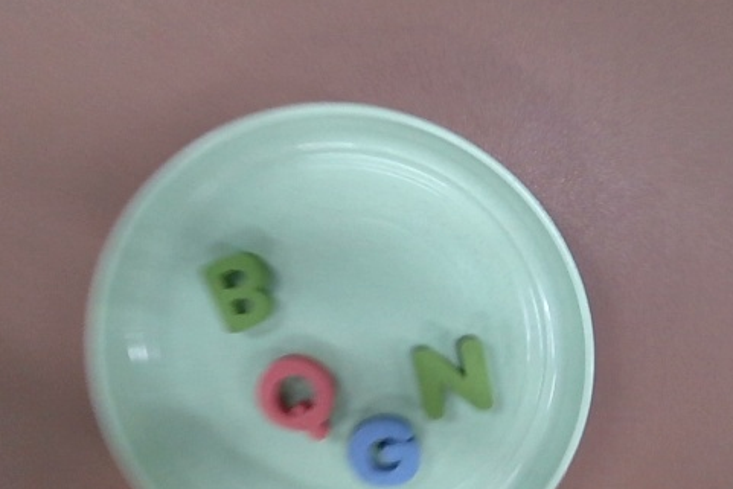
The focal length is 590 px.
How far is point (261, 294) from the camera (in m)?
0.241
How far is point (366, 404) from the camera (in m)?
0.254
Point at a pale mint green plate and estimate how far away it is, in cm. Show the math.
Pixel: (400, 239)
Edge pixels: (87, 349), (592, 349)
Size in pixels = 592 - 87 = 505 px
Real size ≈ 19.7 cm
Depth = focal length · real size / size in pixels = 590 · 19.7 / 505 = 23.0 cm
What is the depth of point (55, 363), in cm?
26.8
